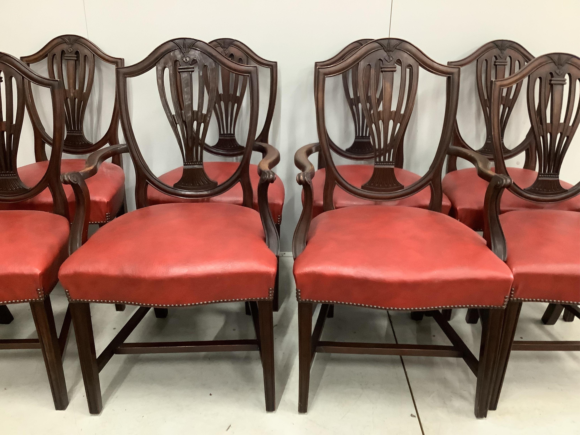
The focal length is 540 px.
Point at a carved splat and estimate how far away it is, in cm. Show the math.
Location: (384, 111)
Endpoints: (383, 191), (391, 39)
Apparent span = √((391 − 383)² + (191 − 39)²) = 152 px
Real span ≈ 47.5 cm
Distance from the camera = focal length × real span ÷ apparent span = 540 × 47.5 ÷ 152 = 168.8 cm
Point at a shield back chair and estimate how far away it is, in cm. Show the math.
Location: (394, 232)
Endpoints: (367, 44), (478, 415)
Apparent span = √((478 − 367)² + (415 − 44)²) = 387 px
Real span ≈ 104.6 cm
Distance from the camera = focal length × real span ÷ apparent span = 540 × 104.6 ÷ 387 = 146.0 cm
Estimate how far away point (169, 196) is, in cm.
176.2
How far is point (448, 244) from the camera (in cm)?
140.8
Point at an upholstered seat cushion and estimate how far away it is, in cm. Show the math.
Location: (398, 261)
Endpoints: (303, 253), (510, 272)
Apparent span = √((510 − 303)² + (272 − 253)²) = 208 px
Real span ≈ 52.2 cm
Distance from the camera = focal length × real span ÷ apparent span = 540 × 52.2 ÷ 208 = 135.5 cm
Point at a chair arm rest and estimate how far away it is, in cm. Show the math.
Location: (263, 193)
Endpoints: (265, 143), (272, 251)
Apparent span = √((272 − 265)² + (251 − 143)²) = 108 px
Real span ≈ 29.6 cm
Distance from the camera = focal length × real span ÷ apparent span = 540 × 29.6 ÷ 108 = 148.0 cm
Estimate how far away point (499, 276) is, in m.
1.322
